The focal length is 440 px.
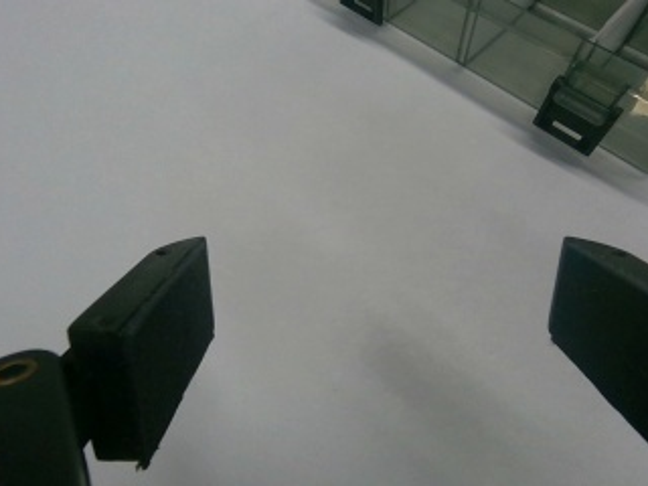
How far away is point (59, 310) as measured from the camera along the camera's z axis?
16.8 centimetres

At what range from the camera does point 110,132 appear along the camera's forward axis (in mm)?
206

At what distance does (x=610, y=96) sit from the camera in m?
0.156

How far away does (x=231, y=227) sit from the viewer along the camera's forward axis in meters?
0.179

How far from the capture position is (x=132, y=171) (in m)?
0.195

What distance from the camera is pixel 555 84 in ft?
0.539

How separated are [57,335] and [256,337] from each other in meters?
0.073

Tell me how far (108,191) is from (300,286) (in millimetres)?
96

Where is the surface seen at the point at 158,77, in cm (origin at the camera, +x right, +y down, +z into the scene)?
(-8.1, -8.2, 22.0)

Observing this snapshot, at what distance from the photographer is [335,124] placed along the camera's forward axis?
19.9 cm

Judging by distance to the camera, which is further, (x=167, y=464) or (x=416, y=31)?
(x=416, y=31)

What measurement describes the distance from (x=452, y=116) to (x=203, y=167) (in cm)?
11.3

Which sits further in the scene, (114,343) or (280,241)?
(280,241)

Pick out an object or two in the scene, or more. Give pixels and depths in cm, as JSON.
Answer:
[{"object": "black plastic latches", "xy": [578, 116], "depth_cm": 16.5}]

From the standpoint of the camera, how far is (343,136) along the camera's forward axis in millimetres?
196

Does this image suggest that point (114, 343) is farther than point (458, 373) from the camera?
No

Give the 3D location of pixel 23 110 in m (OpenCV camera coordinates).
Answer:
(-0.145, -0.064, 0.216)

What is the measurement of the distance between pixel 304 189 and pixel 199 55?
0.326 feet
